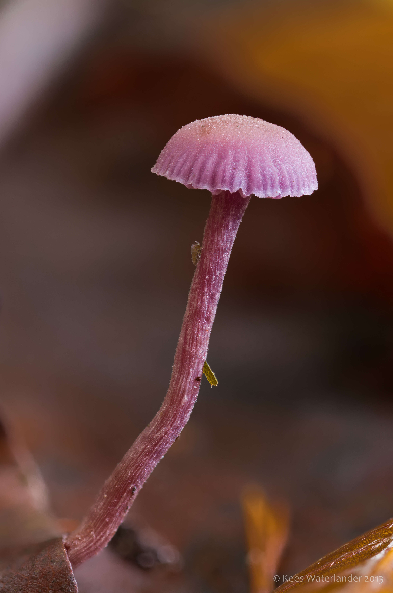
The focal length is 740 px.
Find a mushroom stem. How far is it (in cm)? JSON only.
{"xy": [177, 390], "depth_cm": 8.0}
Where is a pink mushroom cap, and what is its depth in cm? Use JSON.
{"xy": [238, 158], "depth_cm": 6.9}
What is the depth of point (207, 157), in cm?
6.9
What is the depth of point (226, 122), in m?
0.071
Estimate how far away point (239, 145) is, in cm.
7.0
